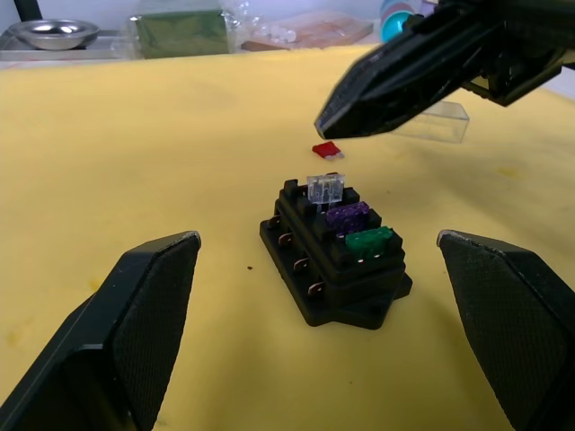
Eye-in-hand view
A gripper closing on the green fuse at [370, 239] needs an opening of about 0.011 m.
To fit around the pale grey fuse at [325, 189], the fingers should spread 0.017 m.
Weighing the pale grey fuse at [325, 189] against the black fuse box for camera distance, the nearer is the black fuse box.
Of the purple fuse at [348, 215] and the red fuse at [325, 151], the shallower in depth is the purple fuse.
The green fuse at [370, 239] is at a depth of 0.142 m.
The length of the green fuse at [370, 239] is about 0.018 m.
